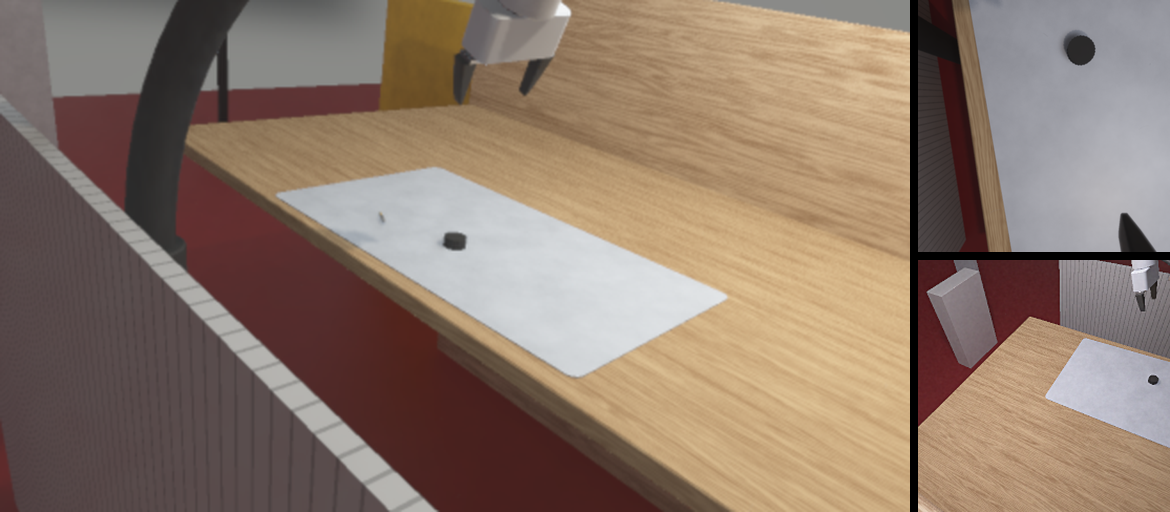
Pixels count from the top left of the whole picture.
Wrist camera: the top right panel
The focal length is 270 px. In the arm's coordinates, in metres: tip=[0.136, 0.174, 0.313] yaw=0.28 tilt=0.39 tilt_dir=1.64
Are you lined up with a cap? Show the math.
Cap: at (1080, 50)
Where the gripper would land: (1033, 134)
Error right in the picture ≈ 0.064 m
Error up in the picture ≈ 0.110 m
Picture right, in the arm's axes = (cos(yaw), sin(yaw)) = (cos(0.28), sin(0.28)) = (0.961, 0.276)
Picture up, in the arm's axes = (-sin(yaw), cos(yaw)) = (-0.276, 0.961)
Move = error right * picture right + error up * picture up = 0.064 * (0.961, 0.276) + 0.110 * (-0.276, 0.961) = (0.031, 0.123) m
Goal = tip + move = (0.136, 0.174) + (0.031, 0.123) = (0.167, 0.297) m
Distance to move = sqrt(0.031^2 + 0.123^2) = 0.127 m
Lined up (within 0.02 m)? 0.127 >= 0.02, so no
